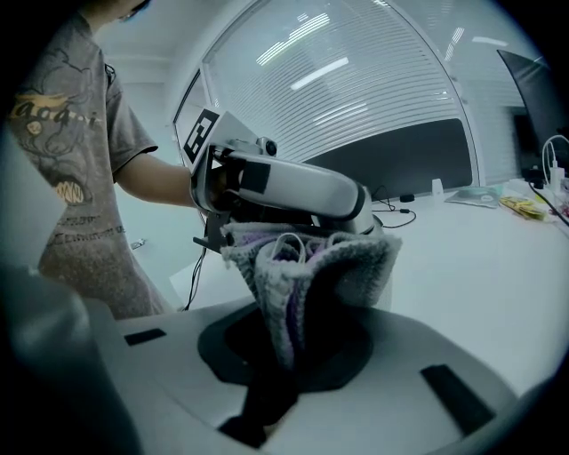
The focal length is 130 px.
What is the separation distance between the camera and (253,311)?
0.232ft

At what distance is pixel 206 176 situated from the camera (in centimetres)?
9.4

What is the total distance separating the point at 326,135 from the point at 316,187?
0.593 metres

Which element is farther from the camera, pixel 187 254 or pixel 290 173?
pixel 187 254

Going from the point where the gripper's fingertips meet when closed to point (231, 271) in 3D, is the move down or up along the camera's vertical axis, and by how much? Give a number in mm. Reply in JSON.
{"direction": "down", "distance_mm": 74}

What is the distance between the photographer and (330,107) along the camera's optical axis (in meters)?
0.445

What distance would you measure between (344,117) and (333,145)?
0.125 meters

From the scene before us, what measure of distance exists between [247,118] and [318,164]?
0.549m

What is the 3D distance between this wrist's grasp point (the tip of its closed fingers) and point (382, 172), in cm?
53.8

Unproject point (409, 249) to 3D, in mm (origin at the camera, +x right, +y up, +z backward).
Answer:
(218, -42, -190)

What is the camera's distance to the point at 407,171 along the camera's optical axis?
0.366 m

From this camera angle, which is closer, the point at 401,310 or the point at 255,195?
the point at 255,195

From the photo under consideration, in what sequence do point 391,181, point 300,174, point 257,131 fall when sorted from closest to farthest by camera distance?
point 300,174 < point 391,181 < point 257,131

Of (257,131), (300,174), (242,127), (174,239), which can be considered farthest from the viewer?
(174,239)

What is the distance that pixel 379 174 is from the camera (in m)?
0.428

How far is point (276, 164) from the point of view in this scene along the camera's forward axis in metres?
0.076

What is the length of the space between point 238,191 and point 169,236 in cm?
167.0

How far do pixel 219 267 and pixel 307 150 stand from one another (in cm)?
60.6

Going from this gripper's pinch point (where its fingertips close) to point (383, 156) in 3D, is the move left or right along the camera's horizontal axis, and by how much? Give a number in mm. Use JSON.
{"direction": "right", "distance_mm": 354}

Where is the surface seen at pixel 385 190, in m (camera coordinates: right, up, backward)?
(0.371, 0.134, -0.436)

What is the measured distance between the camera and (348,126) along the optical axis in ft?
1.454

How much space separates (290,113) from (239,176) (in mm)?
678

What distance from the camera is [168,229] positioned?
1.187 metres

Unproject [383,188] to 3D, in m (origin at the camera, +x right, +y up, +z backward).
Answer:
(0.365, 0.141, -0.438)

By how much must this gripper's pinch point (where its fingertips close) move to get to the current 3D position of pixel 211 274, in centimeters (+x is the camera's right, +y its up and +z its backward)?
(-22.8, -9.6, -26.3)

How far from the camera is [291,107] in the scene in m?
0.525

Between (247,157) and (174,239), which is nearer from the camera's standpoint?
(247,157)
